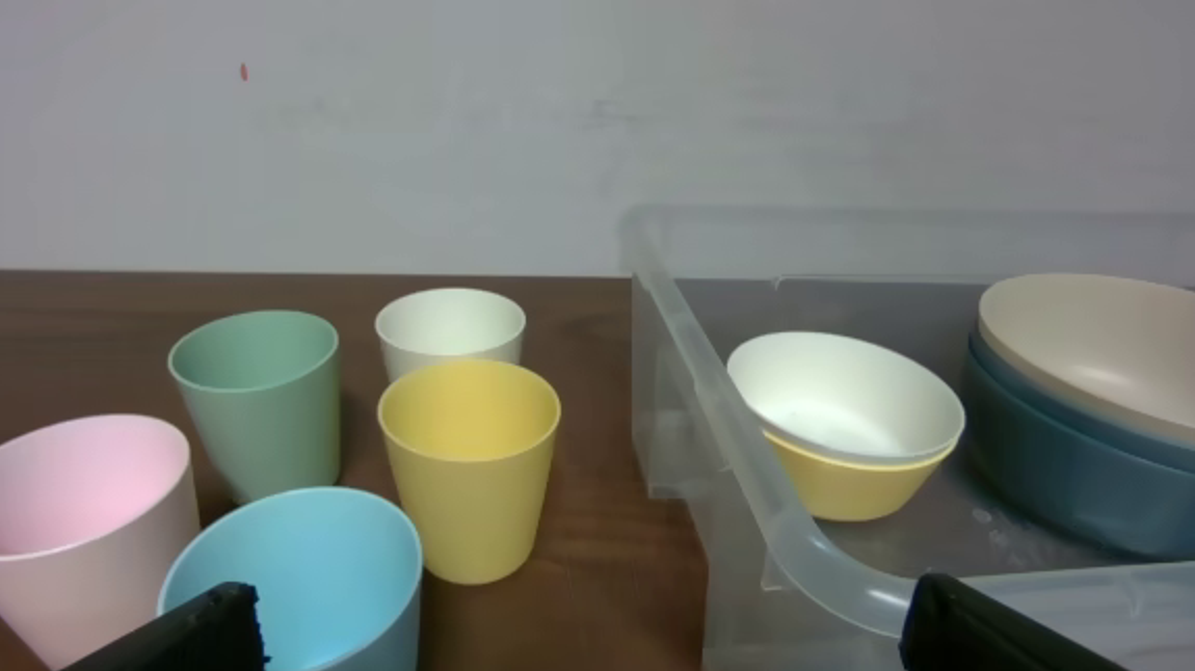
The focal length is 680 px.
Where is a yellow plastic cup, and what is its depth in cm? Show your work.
Location: (470, 412)
Edges: (455, 359), (511, 572)
Span in pixels = √((511 - 455)² + (572 - 359)²) = 220 px
True span ≈ 10.2 cm
Distance from the camera = focal length × true span / span in pixels = 680 × 10.2 / 220 = 31.5 cm
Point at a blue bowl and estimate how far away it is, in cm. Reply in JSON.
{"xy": [1144, 507], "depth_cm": 29.6}
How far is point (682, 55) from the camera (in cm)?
51.4
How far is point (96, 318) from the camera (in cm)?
50.3
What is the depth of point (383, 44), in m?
0.500
